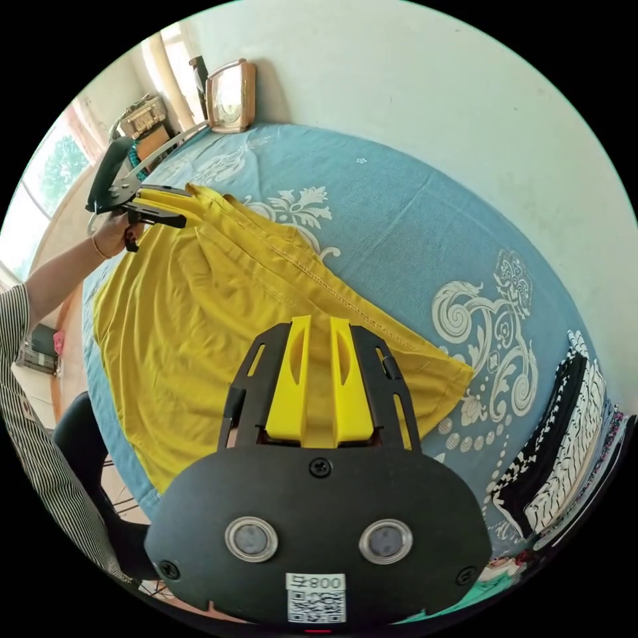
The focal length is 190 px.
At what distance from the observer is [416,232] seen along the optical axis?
30.8 centimetres

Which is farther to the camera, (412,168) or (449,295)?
(412,168)

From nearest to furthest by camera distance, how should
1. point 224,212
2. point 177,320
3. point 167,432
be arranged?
point 167,432, point 177,320, point 224,212

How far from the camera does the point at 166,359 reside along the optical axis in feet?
0.87

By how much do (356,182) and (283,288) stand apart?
0.32m

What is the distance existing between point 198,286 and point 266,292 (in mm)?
147

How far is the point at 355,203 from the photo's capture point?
1.109 feet

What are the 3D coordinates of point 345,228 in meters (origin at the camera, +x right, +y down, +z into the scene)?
(0.045, -0.178, 0.322)

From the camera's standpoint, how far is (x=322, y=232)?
323mm

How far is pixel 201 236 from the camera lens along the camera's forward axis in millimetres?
334

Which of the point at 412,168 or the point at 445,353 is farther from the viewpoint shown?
the point at 412,168

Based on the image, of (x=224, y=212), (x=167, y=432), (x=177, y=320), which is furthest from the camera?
(x=224, y=212)

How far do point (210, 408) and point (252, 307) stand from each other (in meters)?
0.17

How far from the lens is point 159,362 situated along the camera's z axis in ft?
0.87

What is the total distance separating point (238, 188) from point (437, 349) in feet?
1.93

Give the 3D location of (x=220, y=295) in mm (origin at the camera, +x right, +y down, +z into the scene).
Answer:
(-171, -47, 289)

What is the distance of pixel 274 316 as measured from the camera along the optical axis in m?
0.27

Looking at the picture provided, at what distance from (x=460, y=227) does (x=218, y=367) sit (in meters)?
0.54

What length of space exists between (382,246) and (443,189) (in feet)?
0.92

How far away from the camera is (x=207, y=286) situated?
0.981 feet

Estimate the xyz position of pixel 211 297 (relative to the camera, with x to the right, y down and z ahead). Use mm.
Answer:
(-190, -45, 290)

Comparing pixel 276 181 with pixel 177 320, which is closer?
pixel 177 320

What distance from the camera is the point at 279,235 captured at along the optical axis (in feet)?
1.07
